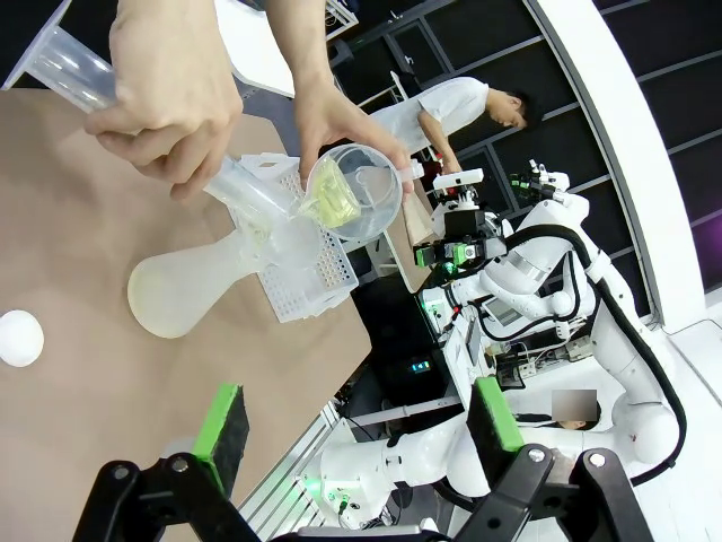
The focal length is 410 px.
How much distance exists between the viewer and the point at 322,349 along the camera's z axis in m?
0.76

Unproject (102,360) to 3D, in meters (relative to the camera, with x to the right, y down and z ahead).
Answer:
(-0.273, 0.088, 0.367)

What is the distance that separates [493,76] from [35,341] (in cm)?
488.9

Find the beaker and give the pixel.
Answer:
(351, 198)

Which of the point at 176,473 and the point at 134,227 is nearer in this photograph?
the point at 176,473

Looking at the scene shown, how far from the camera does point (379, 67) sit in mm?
4495

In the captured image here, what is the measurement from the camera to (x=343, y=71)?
4.64 metres

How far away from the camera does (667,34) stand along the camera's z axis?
3010mm

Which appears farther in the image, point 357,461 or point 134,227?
point 357,461

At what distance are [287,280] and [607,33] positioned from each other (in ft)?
15.43

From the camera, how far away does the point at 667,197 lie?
11.792ft

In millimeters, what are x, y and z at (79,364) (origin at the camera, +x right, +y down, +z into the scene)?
(-285, 87, 340)

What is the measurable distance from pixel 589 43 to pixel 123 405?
4.89m

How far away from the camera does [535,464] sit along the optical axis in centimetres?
10.4

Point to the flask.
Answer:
(186, 294)

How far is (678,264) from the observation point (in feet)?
12.22

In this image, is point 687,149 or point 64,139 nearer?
point 64,139

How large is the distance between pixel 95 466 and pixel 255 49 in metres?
1.06

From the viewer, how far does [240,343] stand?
572mm
